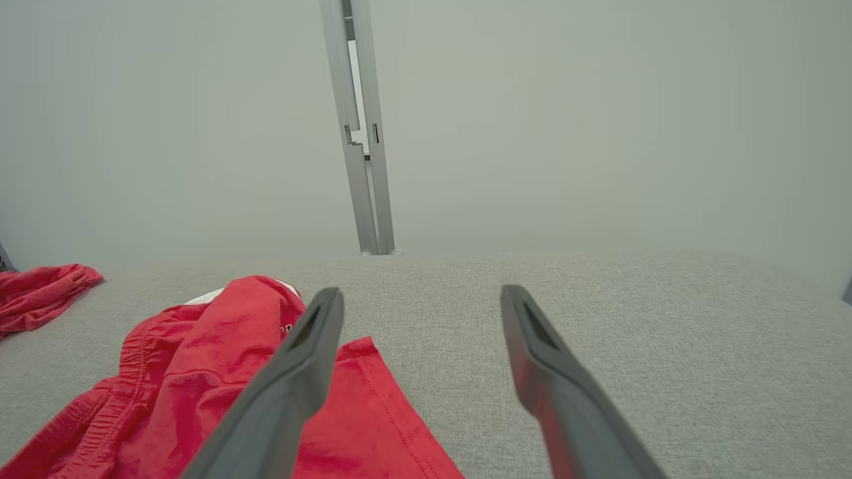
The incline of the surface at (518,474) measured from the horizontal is 0°.
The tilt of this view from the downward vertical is 68°.
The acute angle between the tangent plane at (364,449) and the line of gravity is 69°.
